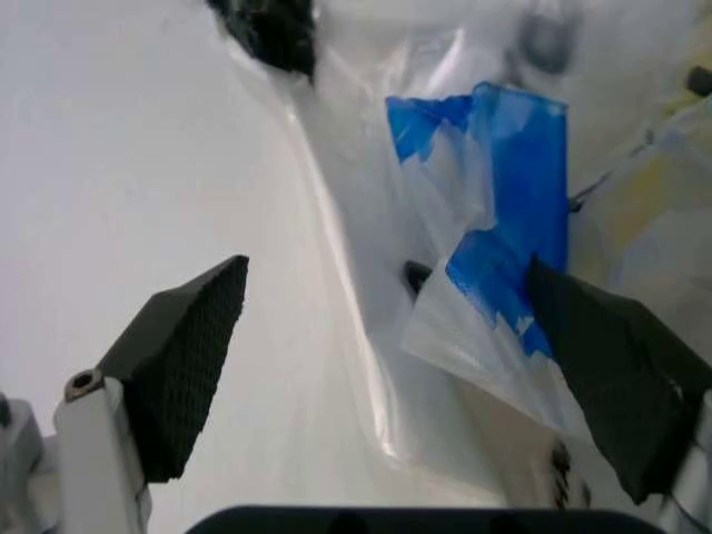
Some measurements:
Query: What distance separates the spot at x=364, y=473 from the spot at x=575, y=127, in cm?
Result: 19.9 cm
Query: Now determine: the spot at x=145, y=224 or the spot at x=188, y=374, which is farther from the camera?
Result: the spot at x=145, y=224
Query: what is distance of the spot at x=231, y=105 to the camera
Measure in cm.
Result: 21.1 cm
Query: What's the depth of the spot at x=364, y=473 in this frame, in cm?
Result: 22.4 cm
Query: Compared with the spot at x=137, y=352, is the spot at x=372, y=115 closer to the camera?
Result: no
Query: Please tell me the depth of the spot at x=575, y=127 as seen from the camera. Measure in cm.
Result: 20.8 cm
Query: dist the spot at x=372, y=115 to the spot at x=231, y=105, in cm?
Result: 8.2 cm
Query: Using depth, how far is the spot at x=188, y=374 from the spot at x=137, y=352, in cm?
Result: 1.4 cm
